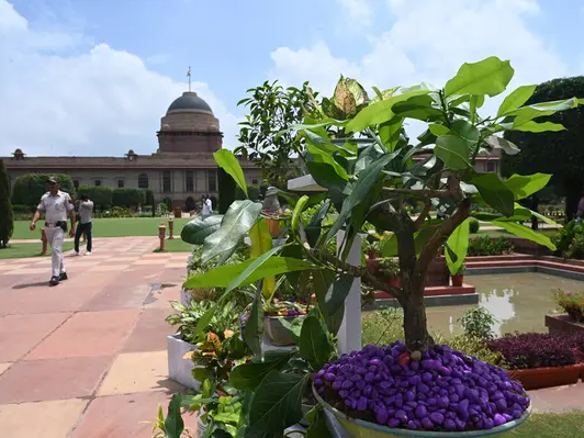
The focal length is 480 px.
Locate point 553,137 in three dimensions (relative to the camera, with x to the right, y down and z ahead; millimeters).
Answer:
(11198, -3475, 20672)

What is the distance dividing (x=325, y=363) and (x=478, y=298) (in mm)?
6062

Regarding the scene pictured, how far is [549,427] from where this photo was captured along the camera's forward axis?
97.9 inches

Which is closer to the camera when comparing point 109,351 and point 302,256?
point 302,256

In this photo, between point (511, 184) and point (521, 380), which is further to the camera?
point (521, 380)

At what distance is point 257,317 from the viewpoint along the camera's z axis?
1.19 metres

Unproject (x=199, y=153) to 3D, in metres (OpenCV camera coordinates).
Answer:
(-11.51, -8.17, 59.94)

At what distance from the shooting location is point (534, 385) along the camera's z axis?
3213mm

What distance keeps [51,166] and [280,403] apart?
198 feet

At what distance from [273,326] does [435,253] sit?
183cm

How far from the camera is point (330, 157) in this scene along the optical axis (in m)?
1.06

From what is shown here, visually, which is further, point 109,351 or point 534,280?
point 534,280

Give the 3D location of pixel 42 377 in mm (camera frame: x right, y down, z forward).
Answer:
(-1721, 1089, 3330)

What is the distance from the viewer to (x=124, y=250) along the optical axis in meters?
12.8

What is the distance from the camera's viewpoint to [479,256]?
9891 mm

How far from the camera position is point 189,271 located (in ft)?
19.5

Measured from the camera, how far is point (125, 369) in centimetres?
347

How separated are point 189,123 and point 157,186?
33.1 feet

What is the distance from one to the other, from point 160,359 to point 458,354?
114 inches

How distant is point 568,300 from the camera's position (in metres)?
4.67

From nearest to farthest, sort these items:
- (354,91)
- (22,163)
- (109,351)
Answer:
(354,91) < (109,351) < (22,163)

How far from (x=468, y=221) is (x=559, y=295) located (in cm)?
420

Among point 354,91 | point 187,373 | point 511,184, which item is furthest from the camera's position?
point 187,373
